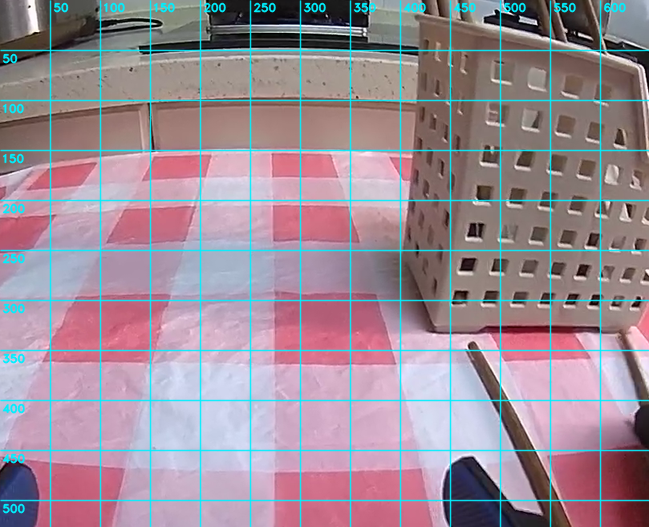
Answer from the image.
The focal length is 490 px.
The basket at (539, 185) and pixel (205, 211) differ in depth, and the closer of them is the basket at (539, 185).
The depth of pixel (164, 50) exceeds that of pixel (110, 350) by 24.4cm.
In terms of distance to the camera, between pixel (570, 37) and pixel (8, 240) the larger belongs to pixel (570, 37).
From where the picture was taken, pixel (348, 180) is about 41.8cm away.
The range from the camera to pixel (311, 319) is 24.8cm.
